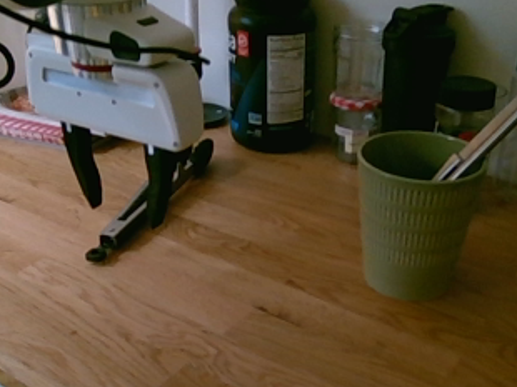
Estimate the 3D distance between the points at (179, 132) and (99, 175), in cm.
16.5
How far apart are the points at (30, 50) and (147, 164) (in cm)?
16.3
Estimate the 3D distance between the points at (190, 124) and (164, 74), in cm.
5.0
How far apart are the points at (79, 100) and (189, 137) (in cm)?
12.5
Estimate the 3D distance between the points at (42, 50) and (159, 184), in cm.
16.9
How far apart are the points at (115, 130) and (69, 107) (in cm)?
6.3
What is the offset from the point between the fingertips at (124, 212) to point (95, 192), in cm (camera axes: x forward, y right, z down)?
1.2, -3.3, -2.2
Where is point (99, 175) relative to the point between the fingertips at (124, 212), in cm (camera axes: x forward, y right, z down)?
0.9, -2.9, -4.0
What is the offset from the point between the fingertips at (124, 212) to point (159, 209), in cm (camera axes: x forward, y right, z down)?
-3.2, 4.3, -0.1
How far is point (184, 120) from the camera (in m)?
0.579
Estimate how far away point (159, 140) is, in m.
0.591
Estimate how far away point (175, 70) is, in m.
0.570
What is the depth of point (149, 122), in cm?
58.9
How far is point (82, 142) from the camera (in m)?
0.669
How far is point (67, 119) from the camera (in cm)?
65.0
